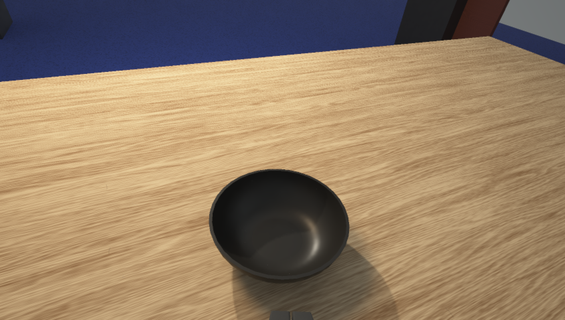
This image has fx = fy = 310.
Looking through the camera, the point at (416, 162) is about 46cm away.
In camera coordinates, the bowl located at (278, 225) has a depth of 34cm.
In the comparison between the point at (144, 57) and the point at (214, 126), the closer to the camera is the point at (214, 126).
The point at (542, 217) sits 39cm from the camera.
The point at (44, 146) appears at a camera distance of 42cm.
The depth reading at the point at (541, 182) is 44cm.
